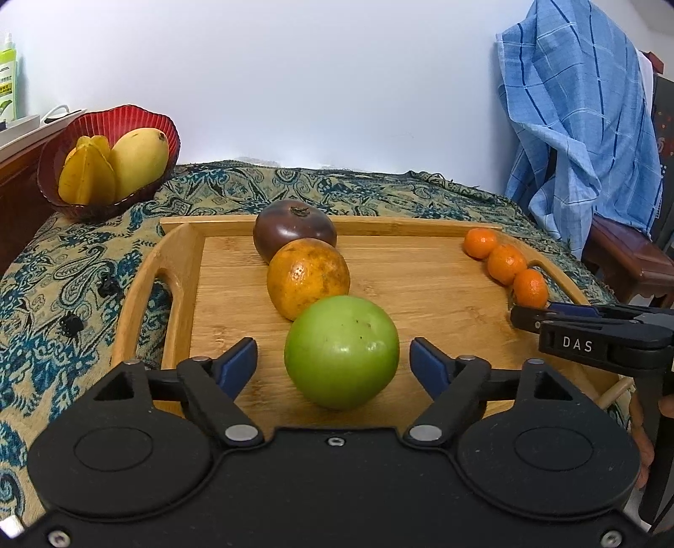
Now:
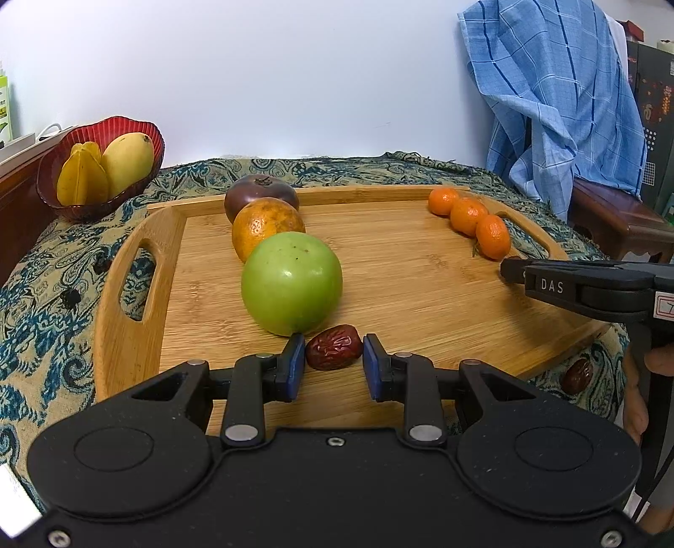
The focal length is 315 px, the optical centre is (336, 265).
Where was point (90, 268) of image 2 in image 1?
[93, 288]
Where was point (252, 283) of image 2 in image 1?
[303, 357]
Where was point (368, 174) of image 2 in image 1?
[395, 198]
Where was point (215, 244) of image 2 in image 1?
[239, 277]
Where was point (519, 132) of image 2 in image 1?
[542, 162]
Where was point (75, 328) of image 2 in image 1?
[78, 365]
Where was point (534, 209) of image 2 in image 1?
[556, 249]
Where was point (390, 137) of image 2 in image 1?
[413, 154]
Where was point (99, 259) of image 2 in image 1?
[104, 281]
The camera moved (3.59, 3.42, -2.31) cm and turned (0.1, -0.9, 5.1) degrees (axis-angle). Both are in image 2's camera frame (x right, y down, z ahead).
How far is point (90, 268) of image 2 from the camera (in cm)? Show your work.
In image 1: (93, 288)
Lens distortion: too large to triangulate
Estimated depth ≈ 22.9 cm
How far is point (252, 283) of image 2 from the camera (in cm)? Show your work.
In image 1: (303, 357)
Lens distortion: small
Without the rotation = (303, 357) rotated by (-0.1, 0.9, -5.1) degrees = (316, 360)
Shift in y = 360 − 283 = 77 px
Pixels from centre = 360 − 265 = 95 px
Depth = (focal length × move down − pixels from centre × move ahead) ÷ shift = (315 × 3.42 − 95 × (-2.31)) ÷ 77 = (1077.3 − (-219.45)) ÷ 77 = 1296.75 ÷ 77 = 16.8 cm
